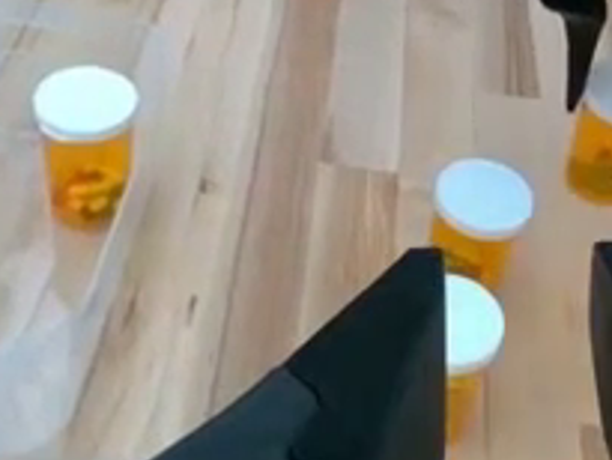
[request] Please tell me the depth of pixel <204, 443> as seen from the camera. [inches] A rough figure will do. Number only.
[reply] 3
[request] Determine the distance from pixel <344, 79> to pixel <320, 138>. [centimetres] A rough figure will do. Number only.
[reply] 6
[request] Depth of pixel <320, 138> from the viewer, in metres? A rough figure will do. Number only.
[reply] 0.55
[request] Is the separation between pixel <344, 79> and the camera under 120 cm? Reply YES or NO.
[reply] YES.
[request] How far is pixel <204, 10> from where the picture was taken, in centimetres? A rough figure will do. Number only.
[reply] 62
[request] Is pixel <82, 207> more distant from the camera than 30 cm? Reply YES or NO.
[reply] YES.
